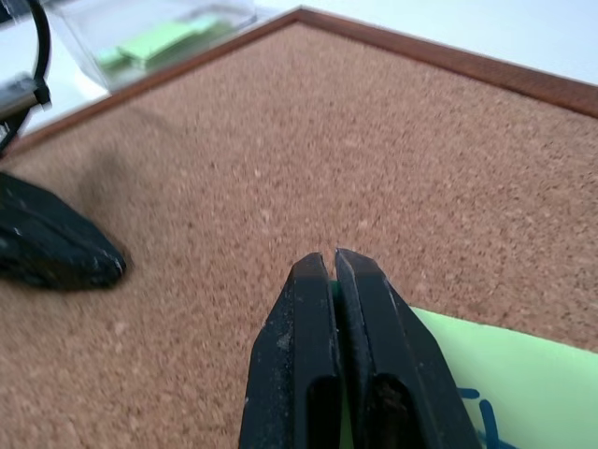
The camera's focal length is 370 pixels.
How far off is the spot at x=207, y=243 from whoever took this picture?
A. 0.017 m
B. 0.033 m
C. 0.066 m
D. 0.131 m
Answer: D. 0.131 m
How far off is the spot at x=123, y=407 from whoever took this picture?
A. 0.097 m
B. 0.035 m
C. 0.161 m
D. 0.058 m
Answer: A. 0.097 m
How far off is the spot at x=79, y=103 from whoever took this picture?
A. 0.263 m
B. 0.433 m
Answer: A. 0.263 m
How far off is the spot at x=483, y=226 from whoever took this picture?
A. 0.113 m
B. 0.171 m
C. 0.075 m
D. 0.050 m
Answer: A. 0.113 m
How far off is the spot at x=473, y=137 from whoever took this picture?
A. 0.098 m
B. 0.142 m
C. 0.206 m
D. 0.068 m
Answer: B. 0.142 m
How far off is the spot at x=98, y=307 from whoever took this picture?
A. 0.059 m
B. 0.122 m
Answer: B. 0.122 m
